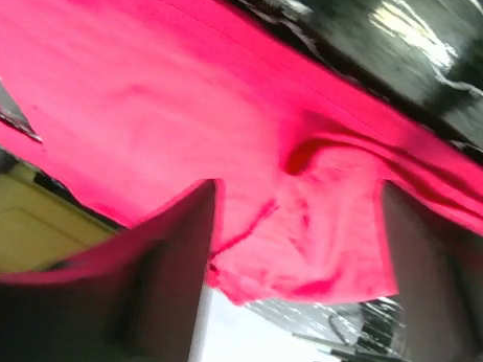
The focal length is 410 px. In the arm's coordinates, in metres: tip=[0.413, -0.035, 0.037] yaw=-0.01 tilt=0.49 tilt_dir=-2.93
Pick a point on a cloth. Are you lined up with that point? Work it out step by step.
Cloth: pixel (151, 90)
Where the gripper would land: (325, 141)
Error right in the picture ≈ -0.100 m
Error up in the picture ≈ -0.026 m (measured in the arm's xy plane; from this camera angle, the point appears above the landing spot)
Picture right, in the arm's axes = (cos(yaw), sin(yaw)) = (cos(-0.01), sin(-0.01)) = (1.000, -0.010)
Picture up, in the arm's axes = (-sin(yaw), cos(yaw)) = (0.010, 1.000)
Move = error right * picture right + error up * picture up = -0.100 * (1.000, -0.010) + (-0.026) * (0.010, 1.000) = (-0.100, -0.025) m
Target = tip + move = (0.413, -0.035) + (-0.100, -0.025) = (0.313, -0.060) m
Distance to move = sqrt((-0.100)^2 + (-0.025)^2) = 0.103 m
Lined up (within 0.02 m)? 0.103 >= 0.02, so no
